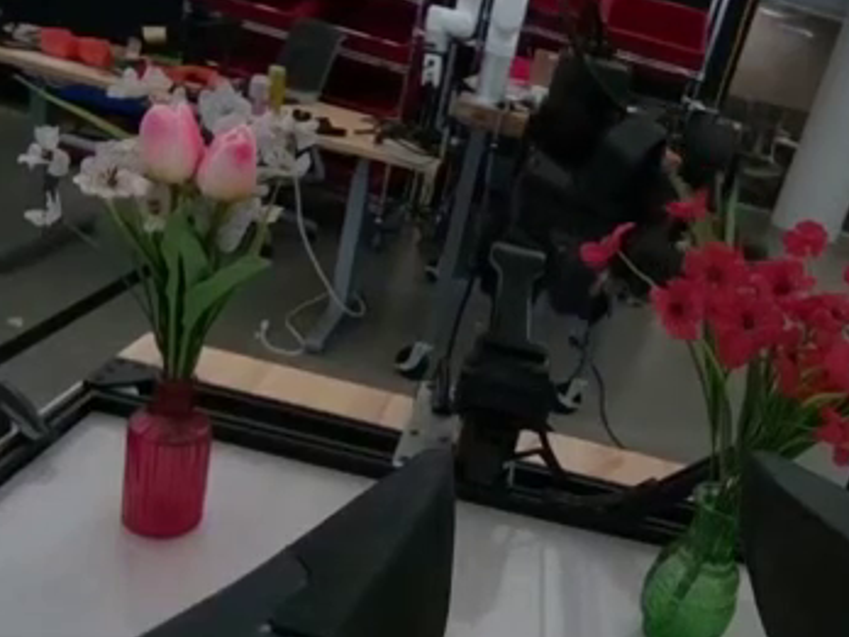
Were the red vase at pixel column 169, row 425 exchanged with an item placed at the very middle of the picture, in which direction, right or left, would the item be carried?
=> Left.
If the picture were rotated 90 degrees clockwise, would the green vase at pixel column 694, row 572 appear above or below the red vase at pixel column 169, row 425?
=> Below.
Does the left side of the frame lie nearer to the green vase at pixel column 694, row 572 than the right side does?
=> No.
